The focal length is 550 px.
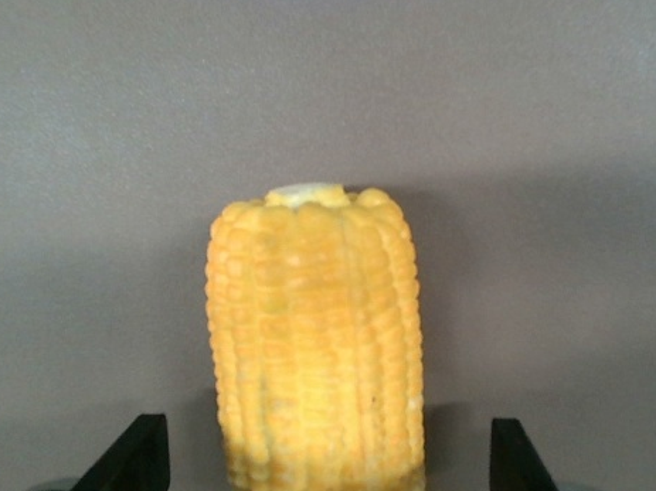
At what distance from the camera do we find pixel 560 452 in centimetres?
16.1

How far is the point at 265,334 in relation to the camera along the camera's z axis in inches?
4.71

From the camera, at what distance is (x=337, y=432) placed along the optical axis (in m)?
0.121

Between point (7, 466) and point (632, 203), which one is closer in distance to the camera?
point (632, 203)

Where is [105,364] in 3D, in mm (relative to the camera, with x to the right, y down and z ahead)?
(-67, 36, 172)

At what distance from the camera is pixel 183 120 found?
15.8 cm

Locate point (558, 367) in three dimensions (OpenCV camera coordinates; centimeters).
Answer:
(6.8, 3.6, 15.7)

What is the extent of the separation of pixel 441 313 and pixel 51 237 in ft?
0.383

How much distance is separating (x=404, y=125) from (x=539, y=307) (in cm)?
6.5

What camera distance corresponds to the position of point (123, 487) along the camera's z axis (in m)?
0.127

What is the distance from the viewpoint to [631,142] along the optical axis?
145 millimetres

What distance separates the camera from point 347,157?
15.4 centimetres

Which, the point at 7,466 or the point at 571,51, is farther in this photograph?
the point at 7,466

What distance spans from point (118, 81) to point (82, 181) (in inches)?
1.21

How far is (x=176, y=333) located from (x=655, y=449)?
14.8 centimetres

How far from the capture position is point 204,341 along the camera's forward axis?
0.168 meters

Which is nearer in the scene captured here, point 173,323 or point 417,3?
point 417,3

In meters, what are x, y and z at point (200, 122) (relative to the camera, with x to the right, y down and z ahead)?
(-0.036, -0.035, 0.157)

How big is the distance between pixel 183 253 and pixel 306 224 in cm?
5.8

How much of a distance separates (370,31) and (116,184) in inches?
3.33

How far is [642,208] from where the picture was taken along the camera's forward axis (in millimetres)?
147
